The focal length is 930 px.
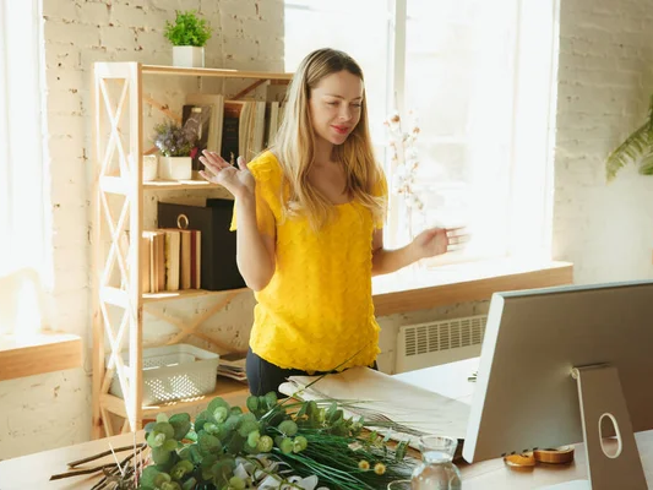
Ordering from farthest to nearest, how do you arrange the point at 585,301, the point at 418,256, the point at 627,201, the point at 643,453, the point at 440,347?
the point at 627,201, the point at 440,347, the point at 418,256, the point at 643,453, the point at 585,301

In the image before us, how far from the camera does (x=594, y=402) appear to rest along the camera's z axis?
1.64 meters

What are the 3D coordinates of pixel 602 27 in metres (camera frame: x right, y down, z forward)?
(1.47, -1.16, 4.95)

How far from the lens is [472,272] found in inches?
182

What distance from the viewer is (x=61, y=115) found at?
3192mm

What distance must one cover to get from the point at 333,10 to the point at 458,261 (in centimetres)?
146

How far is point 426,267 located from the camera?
181 inches

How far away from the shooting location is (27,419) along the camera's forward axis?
3229mm

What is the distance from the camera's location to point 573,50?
4.83 m

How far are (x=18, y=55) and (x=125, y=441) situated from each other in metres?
1.81

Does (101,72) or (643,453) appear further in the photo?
(101,72)

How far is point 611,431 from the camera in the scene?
177cm

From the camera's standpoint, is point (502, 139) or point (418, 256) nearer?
point (418, 256)

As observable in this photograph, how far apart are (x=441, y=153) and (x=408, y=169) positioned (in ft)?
1.57

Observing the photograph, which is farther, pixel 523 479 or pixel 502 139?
pixel 502 139

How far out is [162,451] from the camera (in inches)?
56.7

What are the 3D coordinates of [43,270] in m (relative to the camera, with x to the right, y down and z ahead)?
(-0.99, 0.09, 3.29)

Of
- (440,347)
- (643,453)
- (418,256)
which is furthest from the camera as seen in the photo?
(440,347)

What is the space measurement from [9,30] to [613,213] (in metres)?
3.37

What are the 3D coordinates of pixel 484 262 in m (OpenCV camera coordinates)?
(0.83, 0.09, 4.90)

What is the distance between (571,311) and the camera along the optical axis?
158 cm

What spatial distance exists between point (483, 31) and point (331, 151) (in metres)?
2.56

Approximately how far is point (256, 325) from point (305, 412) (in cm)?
79
